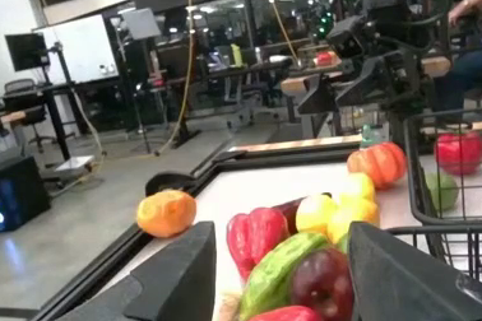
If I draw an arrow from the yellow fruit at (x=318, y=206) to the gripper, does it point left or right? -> left
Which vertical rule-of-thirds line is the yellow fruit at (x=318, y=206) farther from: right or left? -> left
